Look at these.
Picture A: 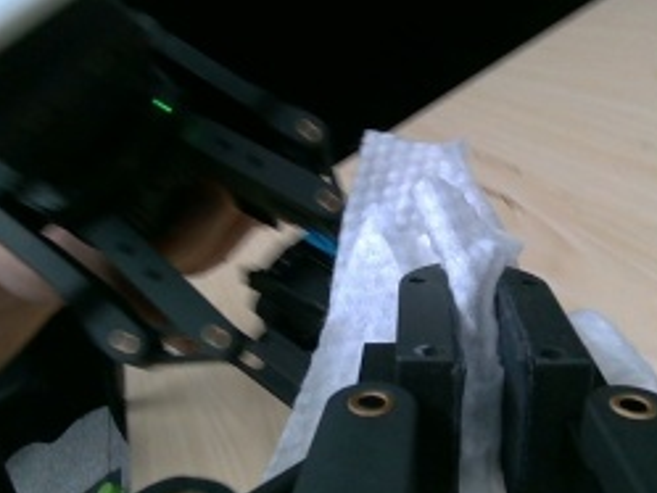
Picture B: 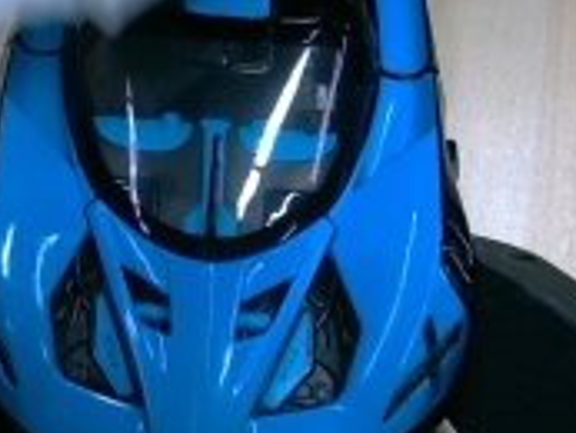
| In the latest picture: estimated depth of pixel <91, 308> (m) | 0.07 |
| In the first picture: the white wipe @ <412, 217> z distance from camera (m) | 0.14 |
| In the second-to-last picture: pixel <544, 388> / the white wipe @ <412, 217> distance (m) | 0.07 |
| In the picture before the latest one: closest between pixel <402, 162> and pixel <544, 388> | pixel <544, 388> |
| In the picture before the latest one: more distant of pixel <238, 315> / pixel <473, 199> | pixel <238, 315> |
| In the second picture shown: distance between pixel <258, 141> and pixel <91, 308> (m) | 0.03 |
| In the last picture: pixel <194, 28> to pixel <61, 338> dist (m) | 0.04 |
